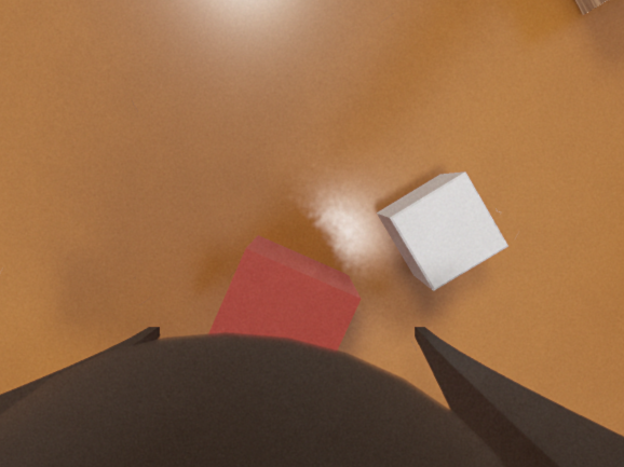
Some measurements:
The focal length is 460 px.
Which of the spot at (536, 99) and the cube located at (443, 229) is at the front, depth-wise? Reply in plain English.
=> The cube located at (443, 229) is the nearer one.
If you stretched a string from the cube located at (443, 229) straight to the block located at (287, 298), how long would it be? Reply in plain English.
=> The distance is about 0.059 m.
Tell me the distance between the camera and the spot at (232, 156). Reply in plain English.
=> The camera is 0.188 m from the spot at (232, 156).
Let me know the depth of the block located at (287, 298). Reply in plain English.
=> It's about 0.152 m away.
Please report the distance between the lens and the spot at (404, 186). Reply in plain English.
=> Somewhere near 0.190 m.
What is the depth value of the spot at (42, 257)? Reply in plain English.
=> That's 0.190 m.
